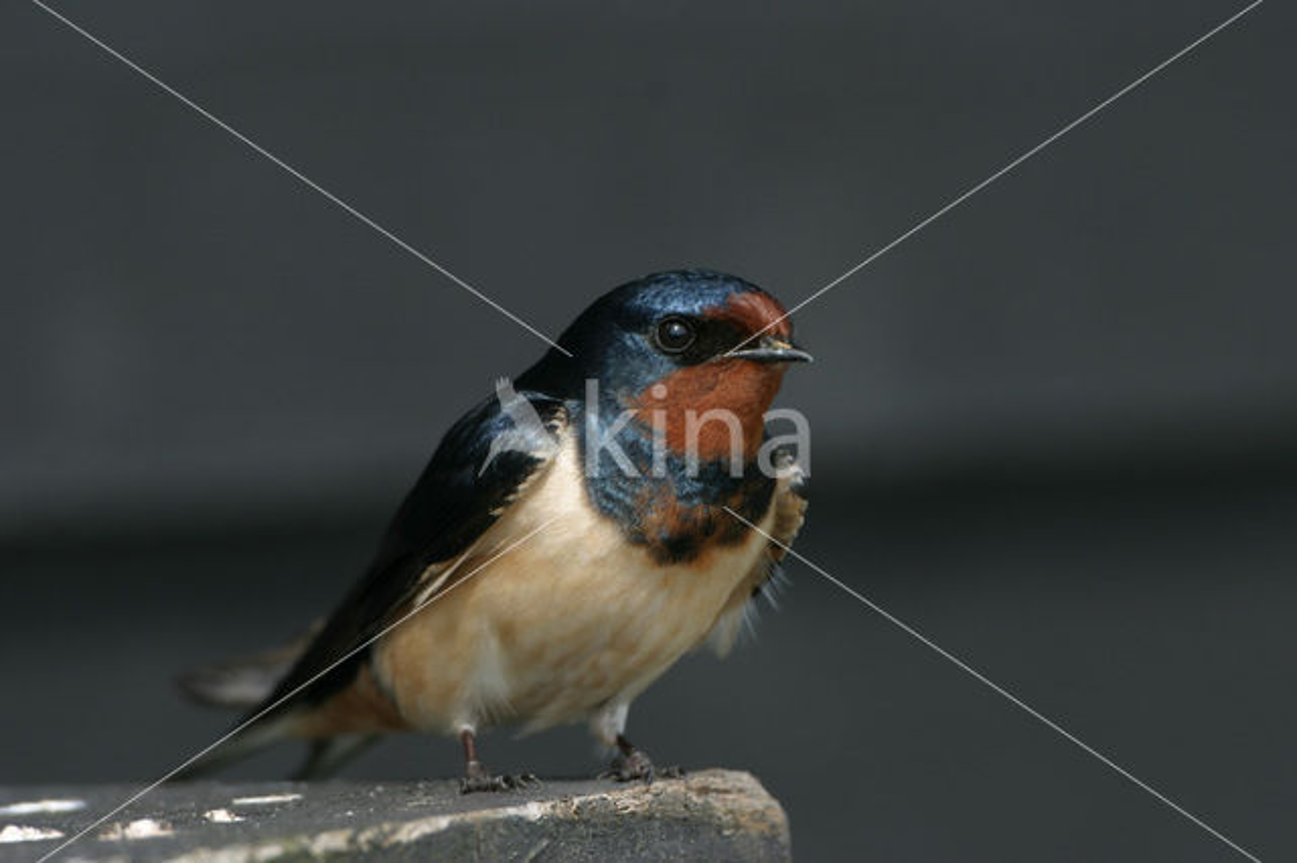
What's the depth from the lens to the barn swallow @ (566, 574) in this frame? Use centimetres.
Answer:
Approximately 44.6 cm
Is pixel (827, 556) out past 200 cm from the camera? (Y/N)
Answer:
N
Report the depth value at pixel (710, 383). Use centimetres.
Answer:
Approximately 44.4 cm
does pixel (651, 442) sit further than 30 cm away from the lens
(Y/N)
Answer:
Y
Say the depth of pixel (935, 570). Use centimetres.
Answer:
Approximately 63.8 cm
